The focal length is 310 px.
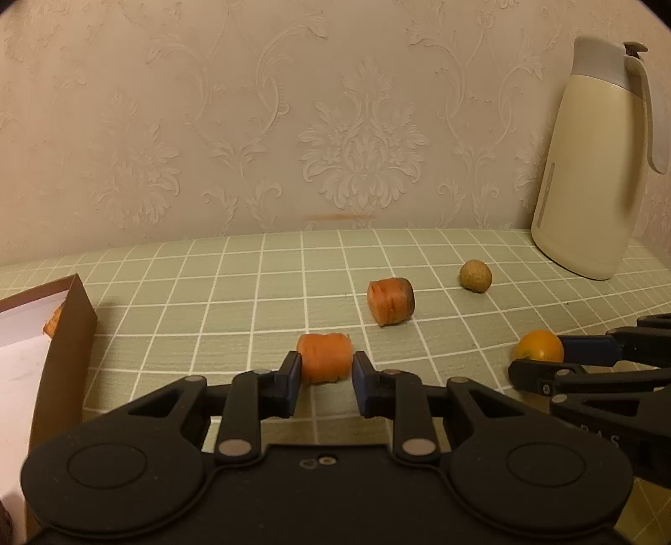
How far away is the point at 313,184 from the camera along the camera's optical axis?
32.5cm

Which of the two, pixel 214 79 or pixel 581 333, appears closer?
pixel 581 333

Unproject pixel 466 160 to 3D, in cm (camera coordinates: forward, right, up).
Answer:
(32.2, 16.1, 14.5)

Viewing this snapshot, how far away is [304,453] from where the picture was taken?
0.060 meters

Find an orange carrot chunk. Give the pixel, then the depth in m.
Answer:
(324,357), 0.152 m

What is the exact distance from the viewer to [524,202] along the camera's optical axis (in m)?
0.357

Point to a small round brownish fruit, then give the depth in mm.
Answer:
(475,276), 235 mm

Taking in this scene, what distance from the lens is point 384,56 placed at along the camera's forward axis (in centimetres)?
25.0

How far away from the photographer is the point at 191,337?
201 millimetres

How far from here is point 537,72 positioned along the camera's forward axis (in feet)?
0.828

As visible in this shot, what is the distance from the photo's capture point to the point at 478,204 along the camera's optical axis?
0.355 metres

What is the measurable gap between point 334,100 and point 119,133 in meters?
0.236

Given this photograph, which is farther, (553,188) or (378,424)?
(553,188)

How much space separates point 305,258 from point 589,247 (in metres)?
0.303

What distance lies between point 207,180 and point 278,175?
7.7 centimetres

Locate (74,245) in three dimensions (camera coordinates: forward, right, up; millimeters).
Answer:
(315, -344, 52)

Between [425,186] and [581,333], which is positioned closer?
[581,333]

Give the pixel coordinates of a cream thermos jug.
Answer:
(596, 167)

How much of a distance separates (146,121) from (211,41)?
108 mm

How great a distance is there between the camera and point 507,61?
0.815ft
